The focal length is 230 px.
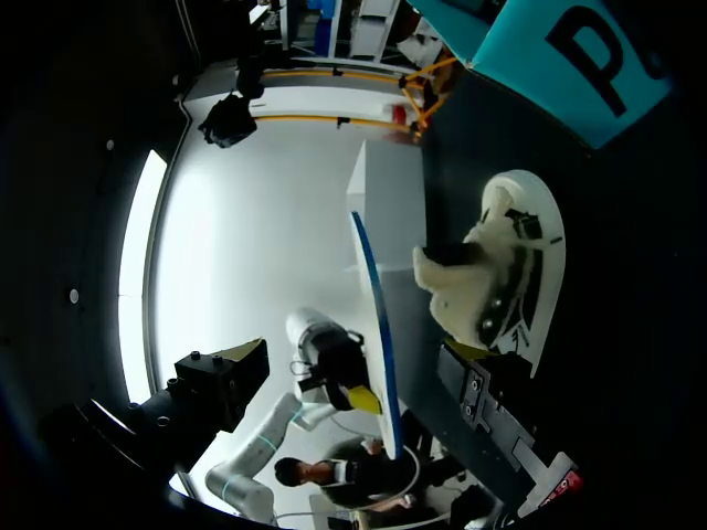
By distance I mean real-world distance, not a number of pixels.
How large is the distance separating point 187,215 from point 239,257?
26.52 inches

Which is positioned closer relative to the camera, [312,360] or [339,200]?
[312,360]

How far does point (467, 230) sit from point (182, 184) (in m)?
2.29

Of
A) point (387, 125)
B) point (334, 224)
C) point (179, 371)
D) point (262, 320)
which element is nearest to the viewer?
point (179, 371)

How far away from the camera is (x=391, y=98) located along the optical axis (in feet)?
6.08

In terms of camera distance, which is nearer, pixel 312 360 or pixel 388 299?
pixel 312 360

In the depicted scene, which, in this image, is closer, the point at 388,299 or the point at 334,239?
the point at 388,299

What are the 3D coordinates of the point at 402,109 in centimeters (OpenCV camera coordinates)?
(47.5, -153.2, 194.9)

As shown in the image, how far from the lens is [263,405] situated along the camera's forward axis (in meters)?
1.47

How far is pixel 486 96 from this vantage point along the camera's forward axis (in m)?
0.24

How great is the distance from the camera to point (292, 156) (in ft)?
5.87

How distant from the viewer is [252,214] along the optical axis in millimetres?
1675

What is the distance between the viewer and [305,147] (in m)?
1.81

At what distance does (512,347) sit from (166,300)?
2.20 meters

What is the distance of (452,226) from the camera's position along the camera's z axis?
1.275 ft

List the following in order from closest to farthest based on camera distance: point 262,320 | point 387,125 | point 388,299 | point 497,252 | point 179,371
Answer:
1. point 179,371
2. point 497,252
3. point 388,299
4. point 387,125
5. point 262,320

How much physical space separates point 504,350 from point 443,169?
14.09 inches

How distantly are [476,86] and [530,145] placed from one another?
0.555 ft

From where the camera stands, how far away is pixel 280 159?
177.1 cm

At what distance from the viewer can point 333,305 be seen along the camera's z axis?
167.1 cm

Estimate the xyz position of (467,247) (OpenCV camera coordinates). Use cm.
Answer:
(10.1, -1.3, 19.3)

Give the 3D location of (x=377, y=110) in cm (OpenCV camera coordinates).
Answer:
(22.3, -153.5, 200.2)

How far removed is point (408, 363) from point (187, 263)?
1.83 metres
